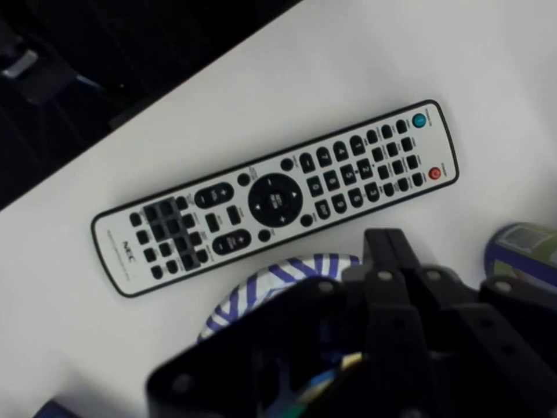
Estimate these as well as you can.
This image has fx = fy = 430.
Operator: From the blue-white plate at [246, 296], how far is the point at [289, 27] (metres)?
Robot: 0.151 metres
Operator: Which has the larger distance to the camera, the point at [104, 379] or the blue-white plate at [246, 296]?
Robot: The point at [104, 379]
Operator: The point at [248, 295] — depth (metres)?
Robot: 0.227 metres
